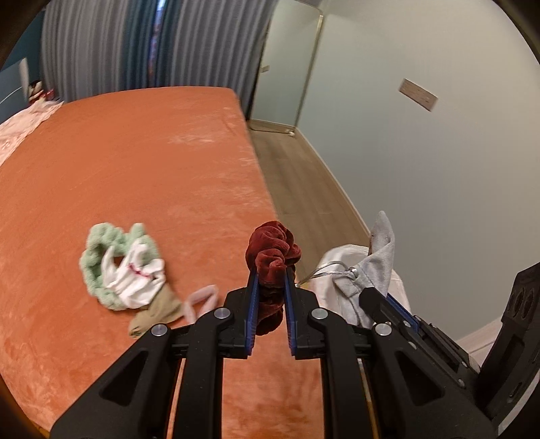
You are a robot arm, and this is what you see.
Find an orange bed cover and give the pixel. (118, 176)
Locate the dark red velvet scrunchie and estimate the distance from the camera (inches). (272, 252), 4.8 inches
